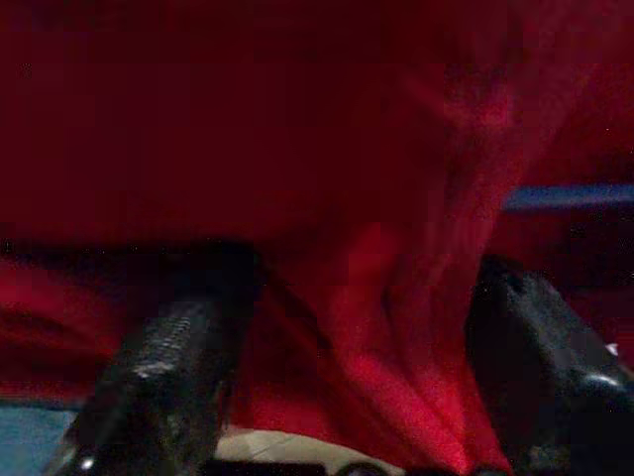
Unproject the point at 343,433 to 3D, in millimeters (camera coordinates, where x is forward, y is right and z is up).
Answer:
(119, 7, -59)

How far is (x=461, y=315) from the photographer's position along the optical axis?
0.082 m

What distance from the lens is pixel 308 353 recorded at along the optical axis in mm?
104

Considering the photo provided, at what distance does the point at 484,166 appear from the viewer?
6.8cm

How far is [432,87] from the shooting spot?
65 mm

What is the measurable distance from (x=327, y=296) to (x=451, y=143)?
0.138 ft

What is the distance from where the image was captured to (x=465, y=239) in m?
0.075

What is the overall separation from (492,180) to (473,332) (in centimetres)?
3.1

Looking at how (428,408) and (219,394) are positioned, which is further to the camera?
(428,408)

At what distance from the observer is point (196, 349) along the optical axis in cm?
6.0

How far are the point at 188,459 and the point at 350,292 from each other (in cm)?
4.4

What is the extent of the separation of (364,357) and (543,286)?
41 mm

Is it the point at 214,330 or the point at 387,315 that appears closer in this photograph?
the point at 214,330

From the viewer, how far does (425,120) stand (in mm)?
67

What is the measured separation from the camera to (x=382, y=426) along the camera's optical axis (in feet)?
0.338

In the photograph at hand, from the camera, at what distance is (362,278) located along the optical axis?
0.284ft

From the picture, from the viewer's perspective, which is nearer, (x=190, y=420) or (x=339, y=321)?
(x=190, y=420)

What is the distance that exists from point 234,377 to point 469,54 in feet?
0.218

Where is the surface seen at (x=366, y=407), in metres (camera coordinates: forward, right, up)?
(0.101, 0.012, -0.043)

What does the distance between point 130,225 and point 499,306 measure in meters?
0.073

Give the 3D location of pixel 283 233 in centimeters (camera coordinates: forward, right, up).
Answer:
(8.5, -0.7, 0.1)
